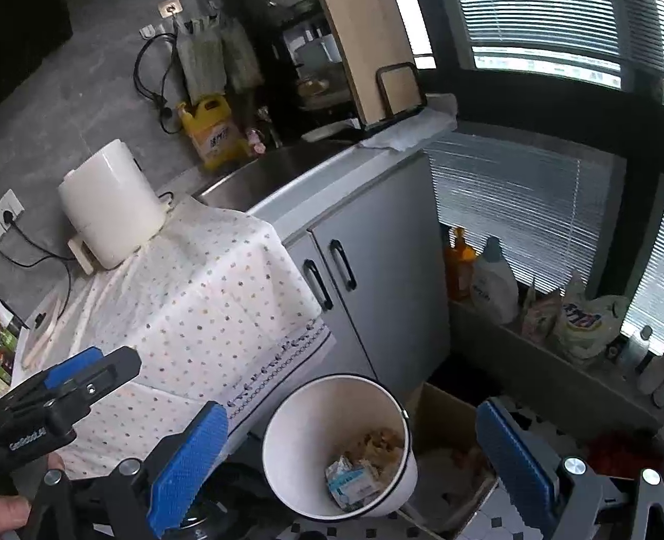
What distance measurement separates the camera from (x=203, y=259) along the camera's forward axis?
449 mm

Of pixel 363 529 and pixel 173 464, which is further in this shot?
pixel 363 529

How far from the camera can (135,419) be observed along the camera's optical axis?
38.7 cm

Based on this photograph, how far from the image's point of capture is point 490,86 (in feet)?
1.741

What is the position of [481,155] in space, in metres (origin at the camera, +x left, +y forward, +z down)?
(-0.355, 0.676, -0.291)

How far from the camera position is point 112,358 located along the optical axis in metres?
0.139

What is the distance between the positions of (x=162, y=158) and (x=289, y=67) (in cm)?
44.5

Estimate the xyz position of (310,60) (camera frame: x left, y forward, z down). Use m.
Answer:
(0.063, 0.680, -0.540)

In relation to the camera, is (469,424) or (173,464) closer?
(173,464)

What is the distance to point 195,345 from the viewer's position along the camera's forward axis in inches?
16.89

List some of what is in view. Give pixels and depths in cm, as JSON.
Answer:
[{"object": "cardboard box", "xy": [453, 463], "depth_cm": 76.0}, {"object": "dotted cloth", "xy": [207, 308], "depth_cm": 42.8}, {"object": "white appliance", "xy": [109, 205], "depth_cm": 55.4}, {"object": "carton", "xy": [353, 480], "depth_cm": 50.4}, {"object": "grey cabinet", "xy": [381, 266], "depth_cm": 66.9}]

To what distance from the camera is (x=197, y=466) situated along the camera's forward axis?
0.081 metres

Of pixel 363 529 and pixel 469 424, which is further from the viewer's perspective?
pixel 363 529

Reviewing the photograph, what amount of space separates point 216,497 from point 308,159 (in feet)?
2.903

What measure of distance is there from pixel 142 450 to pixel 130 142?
0.788 meters

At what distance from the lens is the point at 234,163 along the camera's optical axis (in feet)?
2.792

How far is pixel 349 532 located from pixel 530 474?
1.090m

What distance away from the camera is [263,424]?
1.938 ft
